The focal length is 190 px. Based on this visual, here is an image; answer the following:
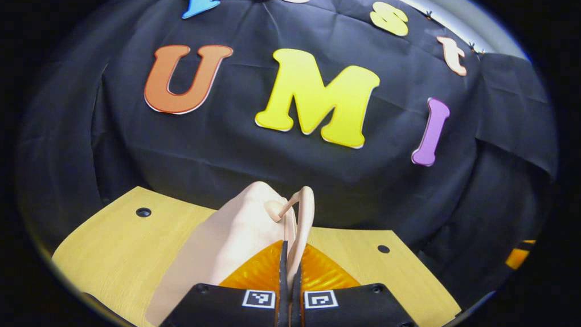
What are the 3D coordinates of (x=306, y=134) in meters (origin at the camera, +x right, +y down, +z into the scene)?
(0.046, -0.096, 0.515)

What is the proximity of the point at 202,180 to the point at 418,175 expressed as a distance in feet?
2.596

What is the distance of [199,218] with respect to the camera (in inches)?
19.72

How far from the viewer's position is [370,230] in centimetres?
66.3

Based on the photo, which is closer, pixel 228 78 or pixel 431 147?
pixel 228 78

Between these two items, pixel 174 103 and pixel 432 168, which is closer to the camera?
pixel 174 103

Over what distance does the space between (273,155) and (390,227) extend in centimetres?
60.2

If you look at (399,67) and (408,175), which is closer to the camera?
(399,67)

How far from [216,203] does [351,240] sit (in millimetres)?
499

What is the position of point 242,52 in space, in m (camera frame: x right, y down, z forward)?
(-0.145, -0.375, 0.438)

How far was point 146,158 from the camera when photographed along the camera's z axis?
49.8cm

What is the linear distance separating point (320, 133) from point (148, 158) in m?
0.589

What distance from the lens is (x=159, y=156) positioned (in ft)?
1.647

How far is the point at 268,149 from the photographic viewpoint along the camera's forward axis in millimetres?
521

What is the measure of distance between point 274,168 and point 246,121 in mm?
179

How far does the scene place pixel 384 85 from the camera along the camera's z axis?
486 millimetres

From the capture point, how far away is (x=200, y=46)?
418 mm

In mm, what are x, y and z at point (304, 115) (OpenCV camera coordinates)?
(39, -155, 499)

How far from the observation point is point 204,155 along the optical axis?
514mm

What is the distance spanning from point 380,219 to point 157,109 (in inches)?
36.86

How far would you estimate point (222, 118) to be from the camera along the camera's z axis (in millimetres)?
489
